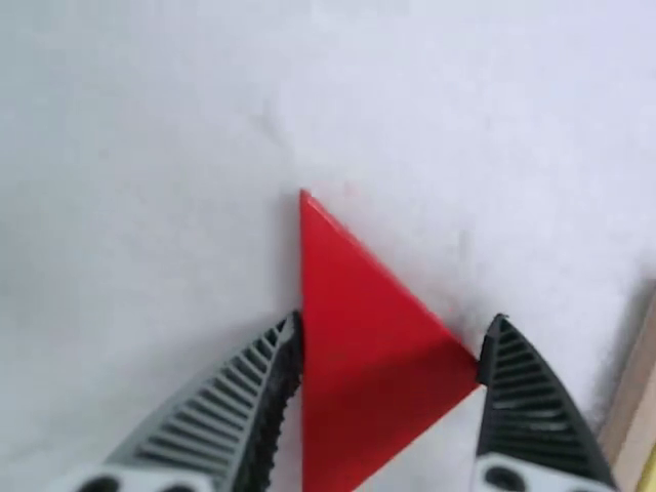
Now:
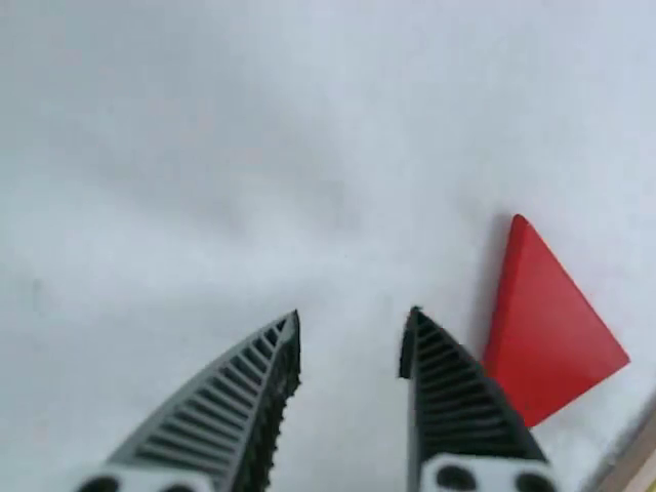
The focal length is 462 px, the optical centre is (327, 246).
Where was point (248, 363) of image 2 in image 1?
on the gripper
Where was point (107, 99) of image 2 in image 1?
out of view
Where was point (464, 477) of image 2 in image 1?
on the gripper
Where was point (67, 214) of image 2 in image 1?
out of view
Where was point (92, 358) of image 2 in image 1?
out of view
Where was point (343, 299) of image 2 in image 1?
[149, 295]
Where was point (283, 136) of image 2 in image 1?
out of view
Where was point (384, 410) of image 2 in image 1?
hidden
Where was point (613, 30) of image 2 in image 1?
out of view
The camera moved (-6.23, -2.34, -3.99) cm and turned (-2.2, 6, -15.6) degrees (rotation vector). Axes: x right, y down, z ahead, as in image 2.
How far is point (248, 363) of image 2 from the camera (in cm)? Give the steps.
Same point in image 1: it moves with the camera, so can't triangulate
Depth by eye ≈ 10.2 cm
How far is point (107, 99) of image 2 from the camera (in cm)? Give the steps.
Same point in image 1: out of view, so can't triangulate
Depth by eye ≈ 12.9 cm
